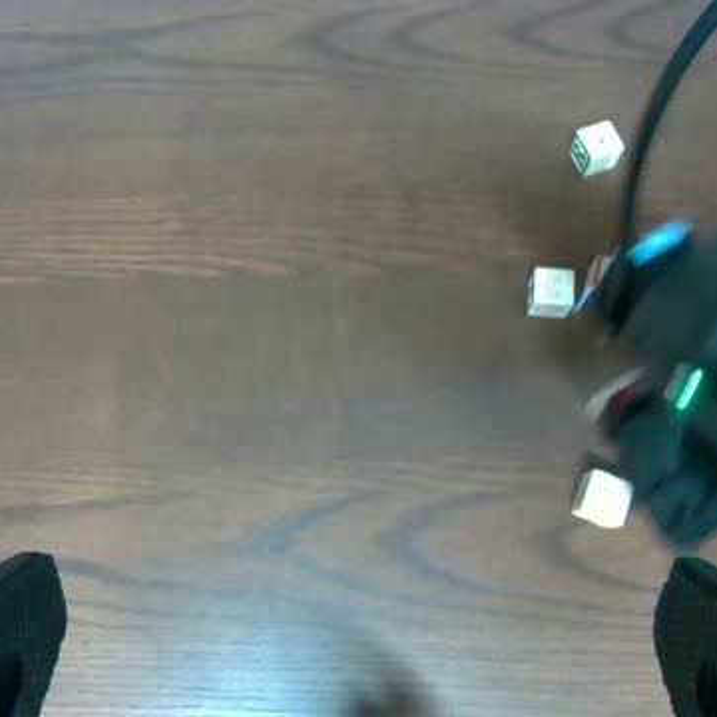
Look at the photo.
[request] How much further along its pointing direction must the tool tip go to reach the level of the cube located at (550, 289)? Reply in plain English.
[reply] The approach-axis offset between the TCP and the cube located at (550, 289) is 39.7 cm.
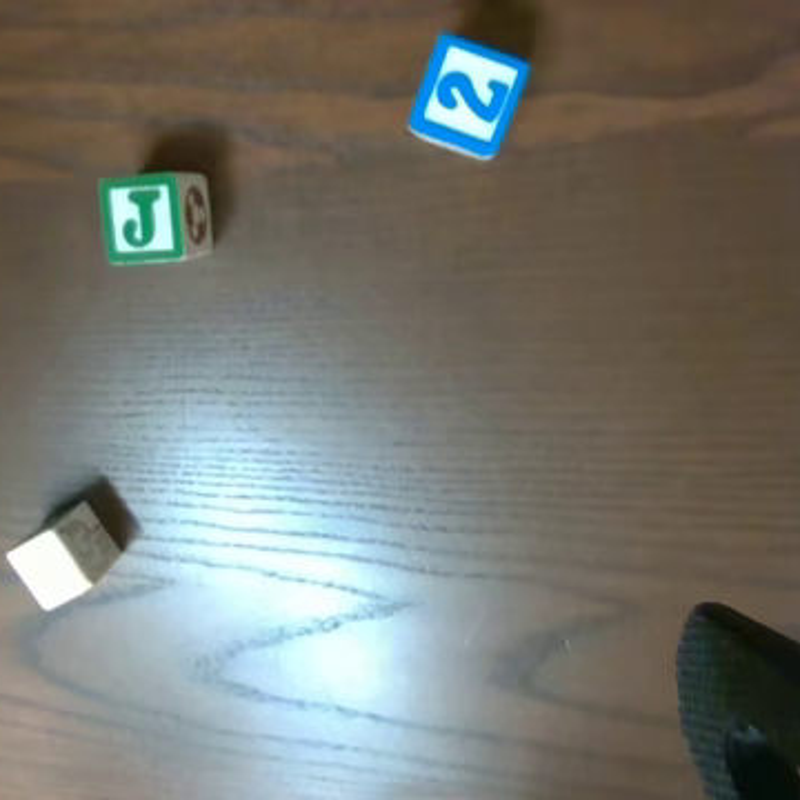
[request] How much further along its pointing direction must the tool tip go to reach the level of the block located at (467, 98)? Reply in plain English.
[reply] The approach-axis offset between the TCP and the block located at (467, 98) is 16.7 cm.
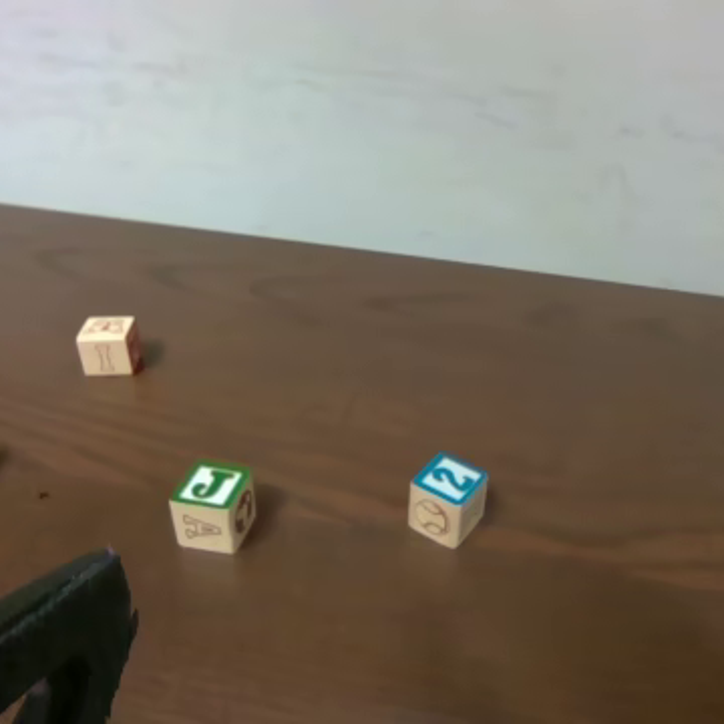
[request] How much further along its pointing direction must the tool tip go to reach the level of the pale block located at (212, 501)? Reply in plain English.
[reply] The approach-axis offset between the TCP and the pale block located at (212, 501) is 17.6 cm.
